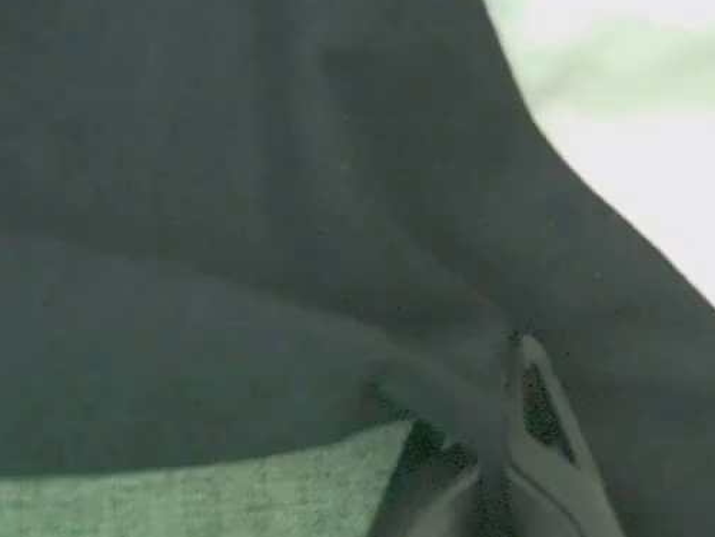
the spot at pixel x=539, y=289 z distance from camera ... 10.6 cm
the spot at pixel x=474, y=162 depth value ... 10.9 cm
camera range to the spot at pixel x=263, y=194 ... 9.9 cm
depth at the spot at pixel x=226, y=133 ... 9.8 cm
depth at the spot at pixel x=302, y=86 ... 9.9 cm
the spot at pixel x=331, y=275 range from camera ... 10.1 cm
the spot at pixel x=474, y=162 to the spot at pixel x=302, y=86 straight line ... 2.8 cm
